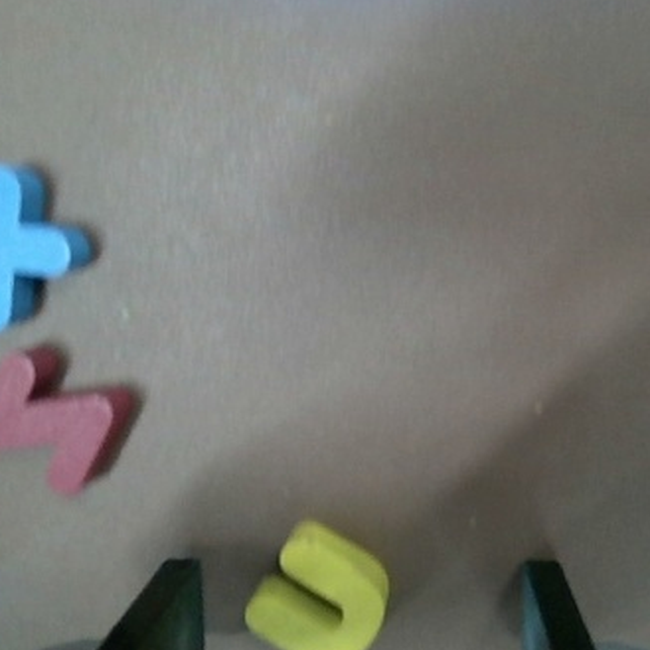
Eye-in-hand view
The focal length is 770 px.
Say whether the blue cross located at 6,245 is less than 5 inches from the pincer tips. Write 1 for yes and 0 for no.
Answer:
1
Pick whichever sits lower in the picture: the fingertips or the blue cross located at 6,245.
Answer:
the fingertips
